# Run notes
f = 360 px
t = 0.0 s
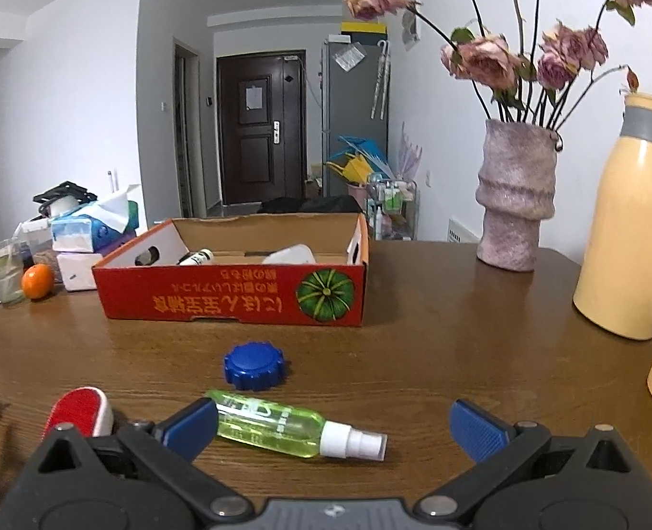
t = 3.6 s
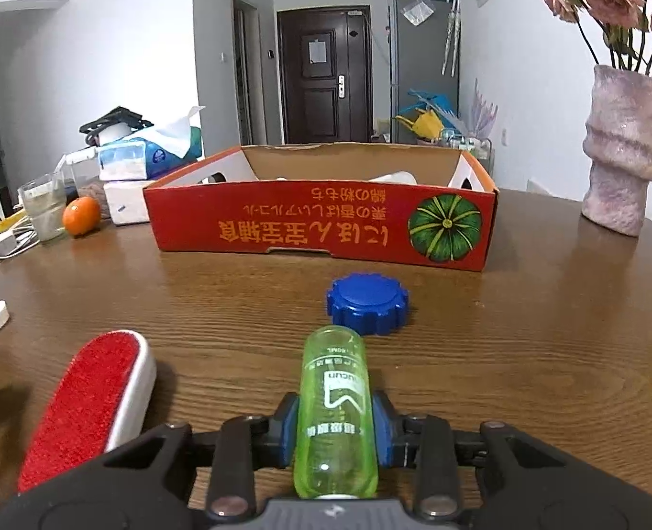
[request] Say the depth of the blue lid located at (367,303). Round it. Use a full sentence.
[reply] From where the picture was taken, the blue lid located at (367,303) is about 0.21 m away.
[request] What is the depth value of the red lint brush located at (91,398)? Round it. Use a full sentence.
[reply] The depth of the red lint brush located at (91,398) is 0.14 m.
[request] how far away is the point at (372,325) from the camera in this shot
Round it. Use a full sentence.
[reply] From the viewpoint of this photo, the point at (372,325) is 0.21 m away.
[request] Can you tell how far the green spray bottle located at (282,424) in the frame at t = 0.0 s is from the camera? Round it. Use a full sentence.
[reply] Relative to the camera, the green spray bottle located at (282,424) in the frame at t = 0.0 s sits at a depth of 0.20 m.
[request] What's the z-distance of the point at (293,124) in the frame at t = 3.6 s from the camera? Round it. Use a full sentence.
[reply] The z-distance from the camera to the point at (293,124) in the frame at t = 3.6 s is 4.49 m.
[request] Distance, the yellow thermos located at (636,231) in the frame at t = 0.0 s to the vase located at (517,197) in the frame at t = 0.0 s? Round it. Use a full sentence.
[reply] Going straight from the yellow thermos located at (636,231) in the frame at t = 0.0 s to the vase located at (517,197) in the frame at t = 0.0 s covers 0.20 m.
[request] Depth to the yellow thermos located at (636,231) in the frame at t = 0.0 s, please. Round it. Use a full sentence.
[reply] From where the picture was taken, the yellow thermos located at (636,231) in the frame at t = 0.0 s is about 0.30 m away.
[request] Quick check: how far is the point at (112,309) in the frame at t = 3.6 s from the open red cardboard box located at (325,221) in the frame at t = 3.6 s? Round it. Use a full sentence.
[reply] A straight line from the point at (112,309) in the frame at t = 3.6 s to the open red cardboard box located at (325,221) in the frame at t = 3.6 s would be 0.19 m long.
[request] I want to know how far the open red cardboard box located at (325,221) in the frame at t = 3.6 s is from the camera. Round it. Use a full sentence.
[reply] The distance from the camera to the open red cardboard box located at (325,221) in the frame at t = 3.6 s is 0.29 m.
